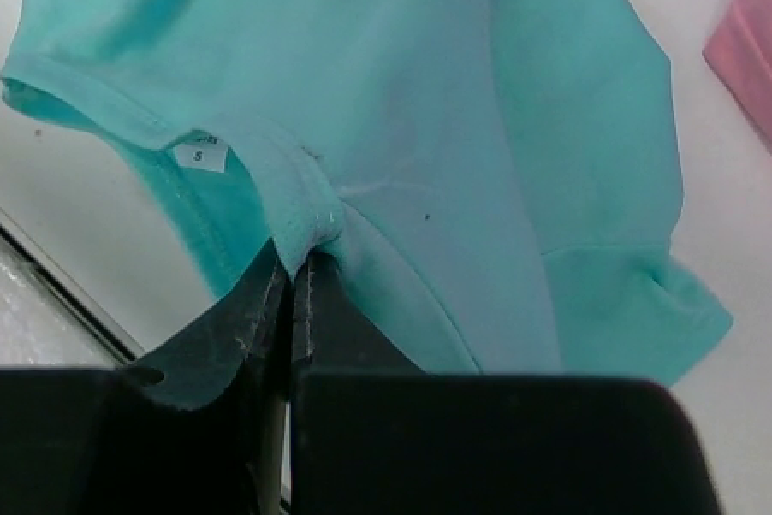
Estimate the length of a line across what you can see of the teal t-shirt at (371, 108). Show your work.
Real size: about 30.1 cm
Edges: (21, 21), (682, 186)
Apparent size = sqrt((682 - 21)^2 + (186 - 21)^2) = 681 px
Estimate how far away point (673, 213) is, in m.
0.302
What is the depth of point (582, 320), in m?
0.293
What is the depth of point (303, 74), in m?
0.253
